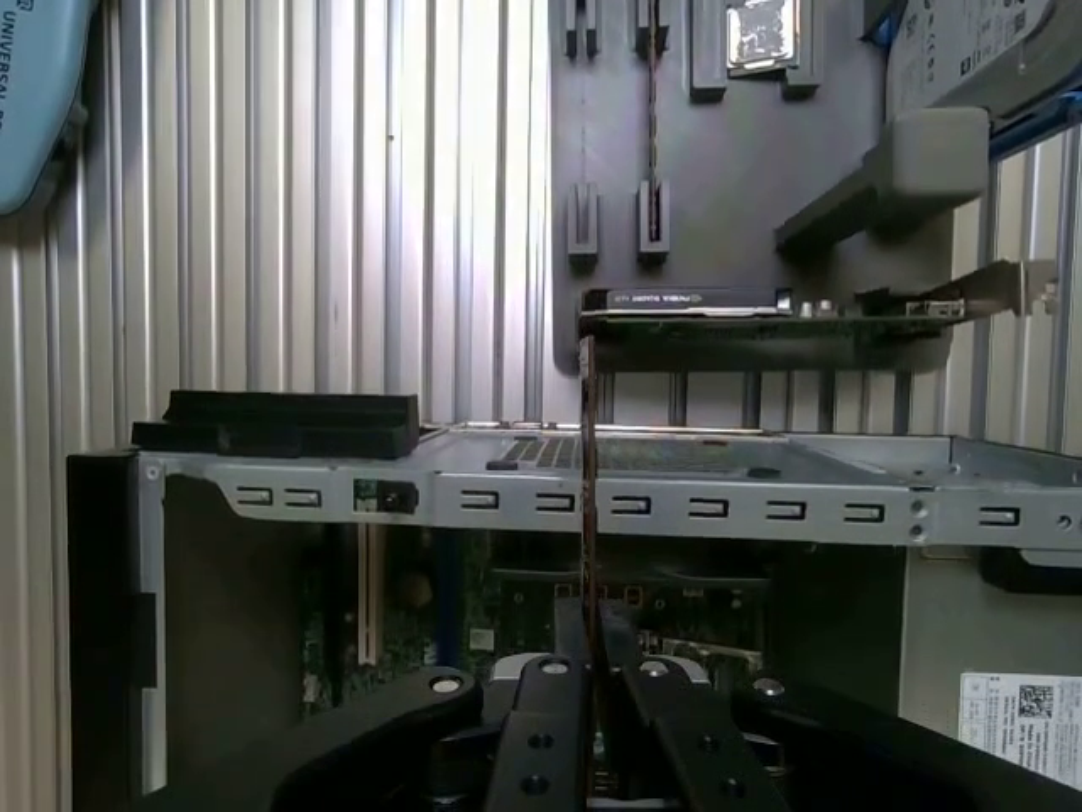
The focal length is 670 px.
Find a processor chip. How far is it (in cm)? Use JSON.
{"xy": [761, 24], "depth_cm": 33.2}
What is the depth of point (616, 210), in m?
0.350
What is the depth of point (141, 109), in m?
0.368
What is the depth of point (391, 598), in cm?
35.9
